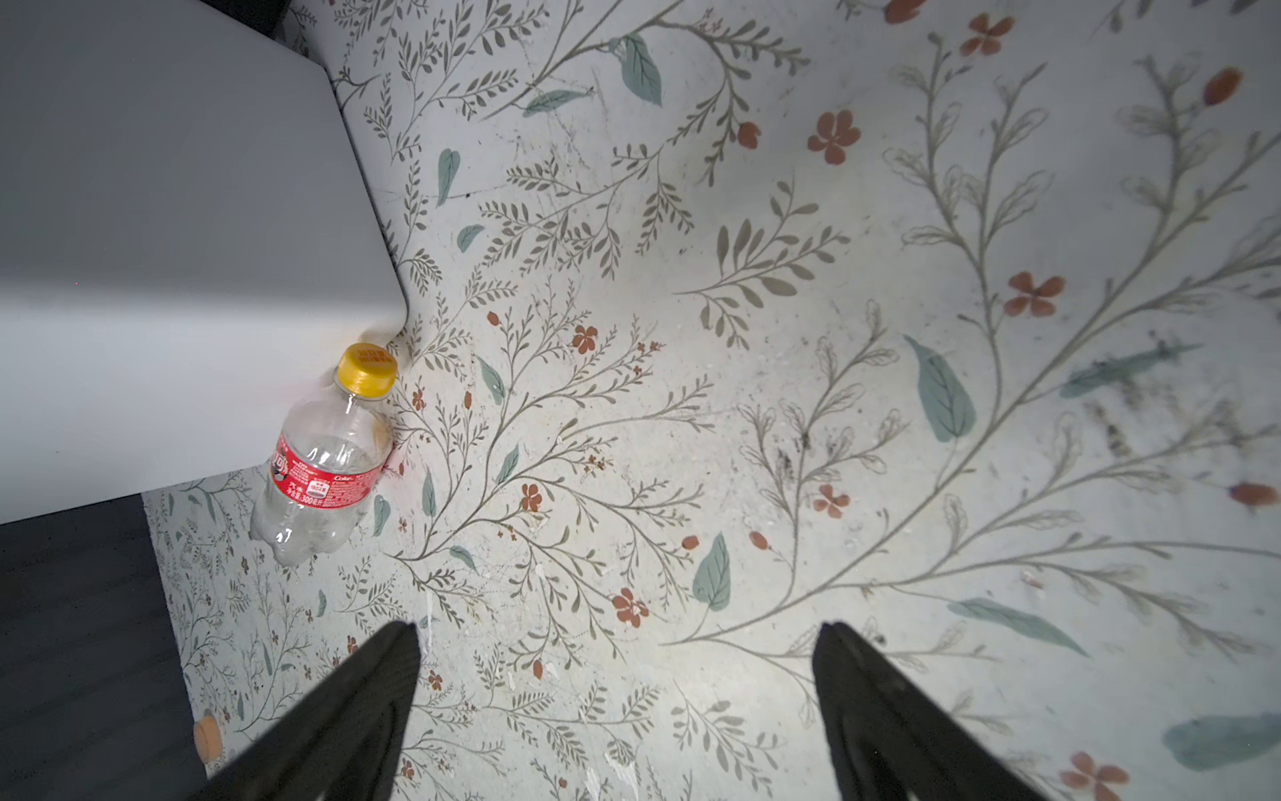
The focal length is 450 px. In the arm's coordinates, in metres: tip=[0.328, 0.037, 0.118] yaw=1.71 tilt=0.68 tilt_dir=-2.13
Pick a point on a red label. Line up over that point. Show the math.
Red label: pixel (322, 490)
Where the gripper would land: (750, 507)
Error right in the picture: about -0.245 m
Error up in the picture: about -0.016 m (measured in the arm's xy plane; from this camera angle, the point appears above the landing spot)
Picture right, in the arm's axes = (cos(yaw), sin(yaw)) = (cos(1.71), sin(1.71)) = (-0.139, 0.990)
Picture up, in the arm's axes = (-sin(yaw), cos(yaw)) = (-0.990, -0.139)
Move = error right * picture right + error up * picture up = -0.245 * (-0.139, 0.990) + (-0.016) * (-0.990, -0.139) = (0.050, -0.240) m
Target = tip + move = (0.328, 0.037) + (0.050, -0.240) = (0.378, -0.203) m
Length of the move = sqrt(0.050^2 + (-0.240)^2) = 0.245 m
Lined up before the move (within 0.02 m)? 0.245 >= 0.02, so no
